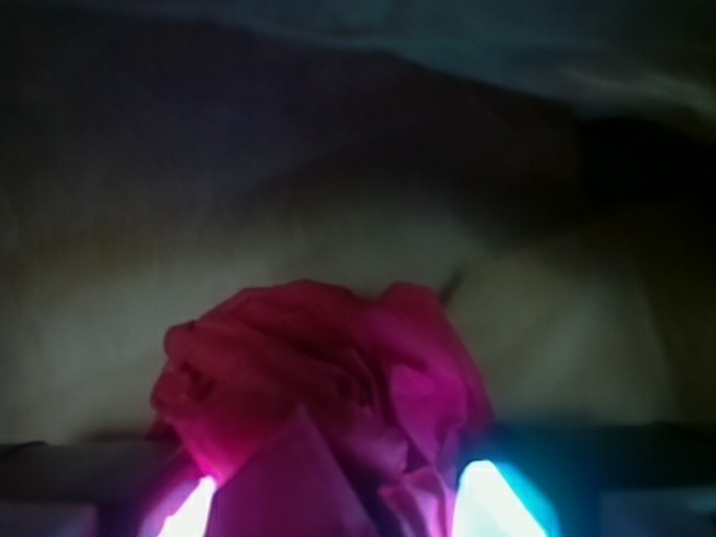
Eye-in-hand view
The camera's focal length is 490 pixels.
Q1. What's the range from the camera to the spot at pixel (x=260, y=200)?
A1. 7.4 centimeters.

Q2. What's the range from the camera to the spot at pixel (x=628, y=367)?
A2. 8.8 centimeters.

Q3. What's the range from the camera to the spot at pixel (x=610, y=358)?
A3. 8.7 centimeters.

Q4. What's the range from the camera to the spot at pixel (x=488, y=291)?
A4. 8.3 centimeters.

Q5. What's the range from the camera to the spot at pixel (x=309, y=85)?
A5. 7.3 centimeters.

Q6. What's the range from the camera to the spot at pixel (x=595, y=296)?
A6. 8.6 centimeters.

